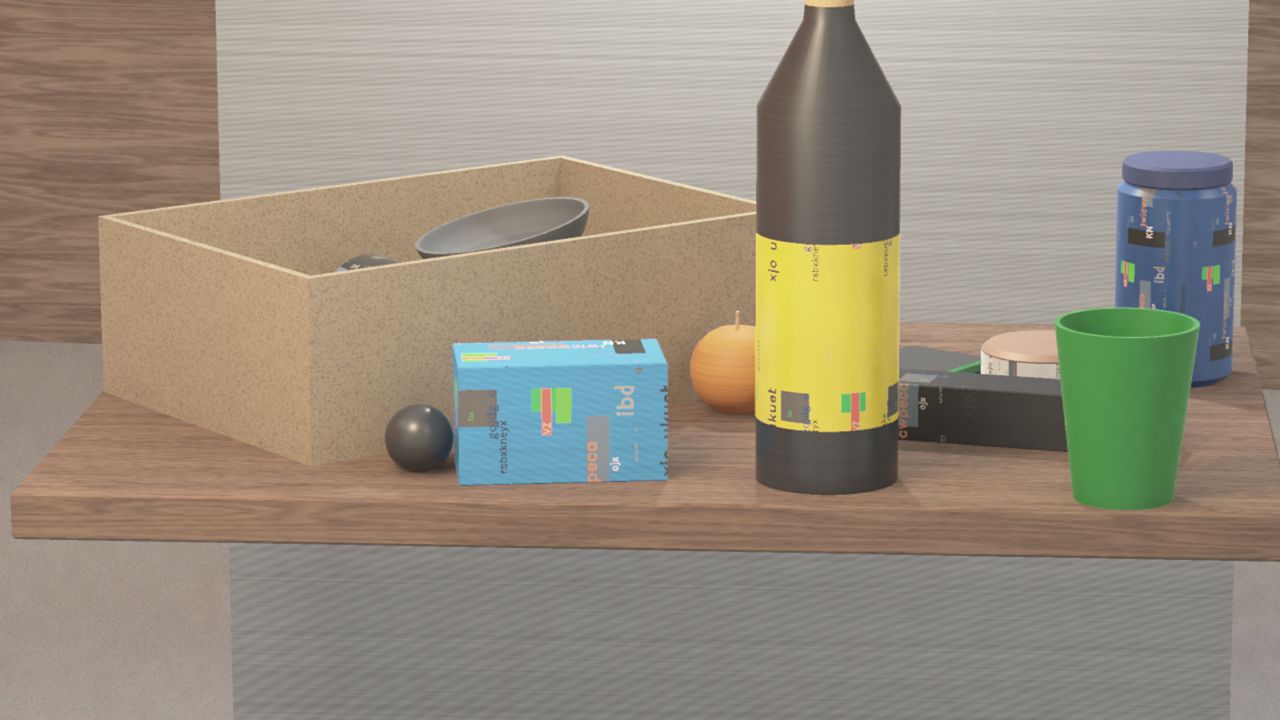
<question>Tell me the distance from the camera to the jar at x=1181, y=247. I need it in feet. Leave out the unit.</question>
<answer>9.6</answer>
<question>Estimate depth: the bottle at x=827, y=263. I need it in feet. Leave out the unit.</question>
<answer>8.7</answer>
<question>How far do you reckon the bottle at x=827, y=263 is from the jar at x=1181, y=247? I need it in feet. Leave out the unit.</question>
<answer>1.2</answer>
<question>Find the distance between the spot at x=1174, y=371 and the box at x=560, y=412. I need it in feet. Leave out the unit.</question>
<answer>1.2</answer>
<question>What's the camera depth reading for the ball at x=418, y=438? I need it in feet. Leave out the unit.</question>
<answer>8.9</answer>
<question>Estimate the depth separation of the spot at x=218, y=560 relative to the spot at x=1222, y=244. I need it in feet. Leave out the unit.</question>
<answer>6.9</answer>
